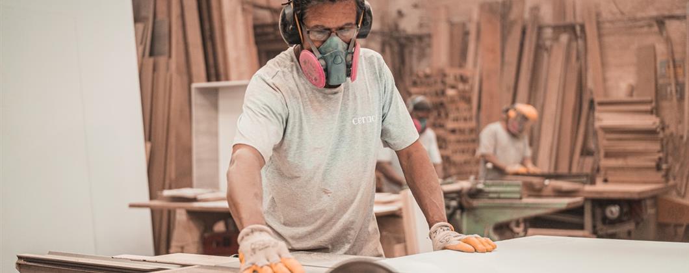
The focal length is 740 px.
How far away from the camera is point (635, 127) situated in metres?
6.66

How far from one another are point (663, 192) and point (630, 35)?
269 cm

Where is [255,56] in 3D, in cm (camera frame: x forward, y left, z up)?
(649, 78, 70)

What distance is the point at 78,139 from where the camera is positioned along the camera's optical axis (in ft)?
12.7

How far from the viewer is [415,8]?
9.84m

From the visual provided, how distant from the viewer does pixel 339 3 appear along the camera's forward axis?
1.98m

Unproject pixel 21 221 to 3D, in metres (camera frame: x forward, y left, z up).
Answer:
(3.55, 1.56, -0.41)

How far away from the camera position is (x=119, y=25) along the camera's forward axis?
4.20 meters

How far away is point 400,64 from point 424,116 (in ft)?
11.7

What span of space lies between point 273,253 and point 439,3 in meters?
8.46

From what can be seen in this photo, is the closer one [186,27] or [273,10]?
[186,27]

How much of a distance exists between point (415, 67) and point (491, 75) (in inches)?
46.0

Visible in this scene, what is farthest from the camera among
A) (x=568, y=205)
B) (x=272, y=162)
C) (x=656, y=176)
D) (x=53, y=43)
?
(x=656, y=176)

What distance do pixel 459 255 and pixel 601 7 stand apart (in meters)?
7.34

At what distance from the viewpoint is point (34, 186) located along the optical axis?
11.8ft

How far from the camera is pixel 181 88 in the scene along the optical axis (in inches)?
225

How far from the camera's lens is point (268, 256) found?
5.08ft

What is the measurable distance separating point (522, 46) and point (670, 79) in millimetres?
1785

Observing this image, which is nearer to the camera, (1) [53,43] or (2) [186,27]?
(1) [53,43]

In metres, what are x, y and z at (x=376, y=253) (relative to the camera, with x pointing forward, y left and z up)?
(2.20, -0.09, -0.35)

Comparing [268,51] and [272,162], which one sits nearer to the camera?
[272,162]

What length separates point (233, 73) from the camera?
6031mm

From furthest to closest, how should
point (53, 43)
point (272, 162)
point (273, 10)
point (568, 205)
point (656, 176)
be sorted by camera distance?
point (273, 10) → point (656, 176) → point (568, 205) → point (53, 43) → point (272, 162)
